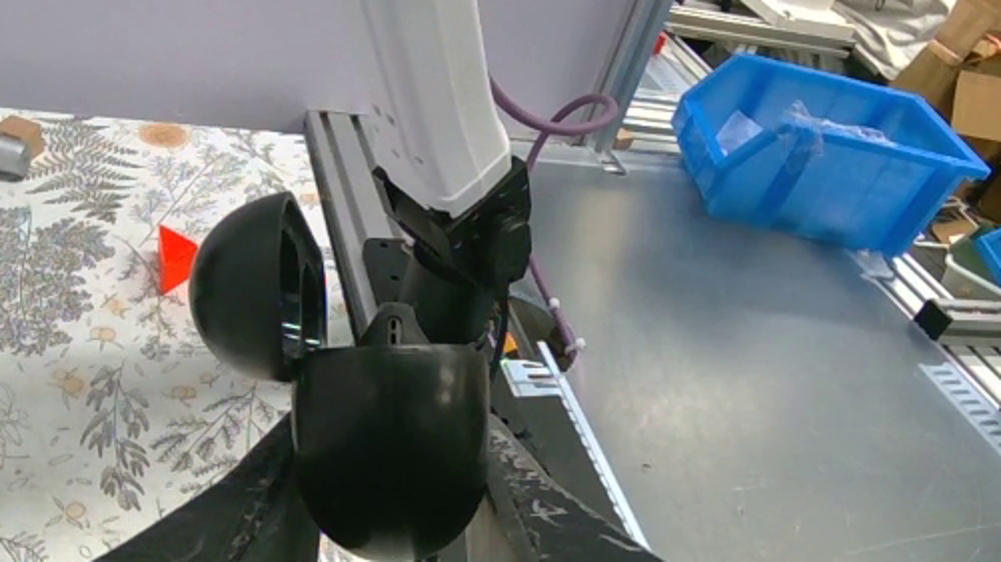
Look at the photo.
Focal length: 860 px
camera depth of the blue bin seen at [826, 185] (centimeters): 79
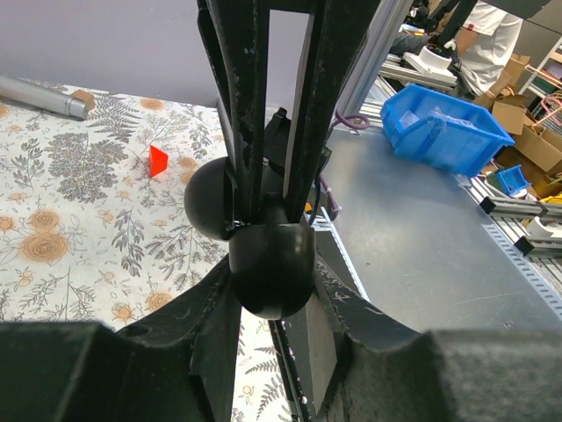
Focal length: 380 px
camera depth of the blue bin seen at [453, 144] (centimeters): 79
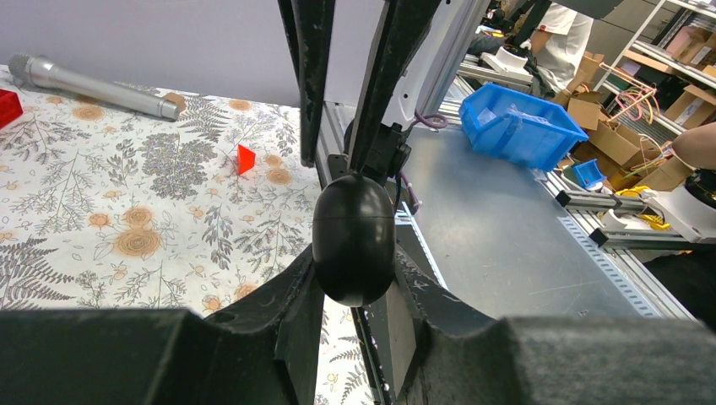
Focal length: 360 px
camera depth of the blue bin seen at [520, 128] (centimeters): 77
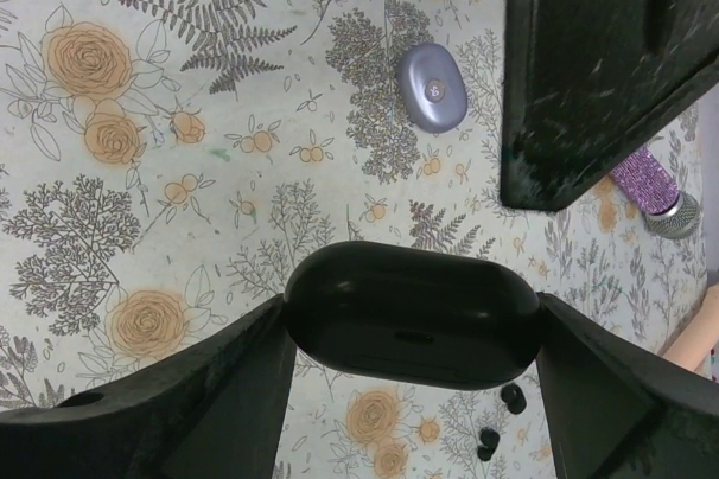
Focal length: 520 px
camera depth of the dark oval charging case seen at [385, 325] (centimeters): 12
